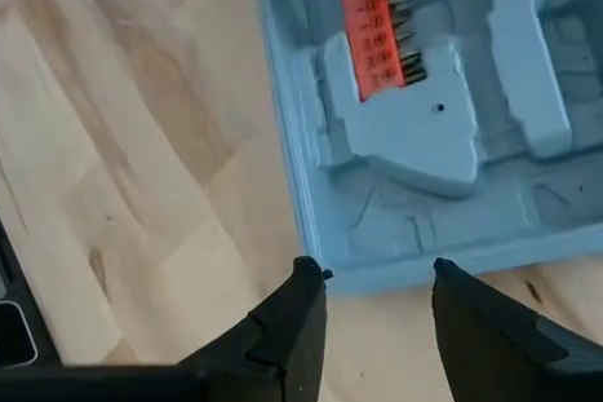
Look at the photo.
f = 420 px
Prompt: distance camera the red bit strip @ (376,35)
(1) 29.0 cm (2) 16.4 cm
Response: (2) 16.4 cm

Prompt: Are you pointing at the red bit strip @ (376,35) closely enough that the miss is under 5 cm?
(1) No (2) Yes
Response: (1) No

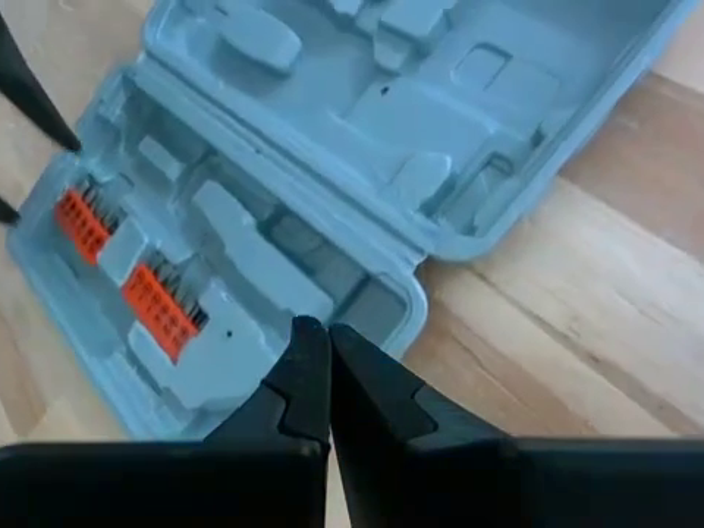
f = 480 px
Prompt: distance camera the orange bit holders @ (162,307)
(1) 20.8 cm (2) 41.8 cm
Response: (1) 20.8 cm

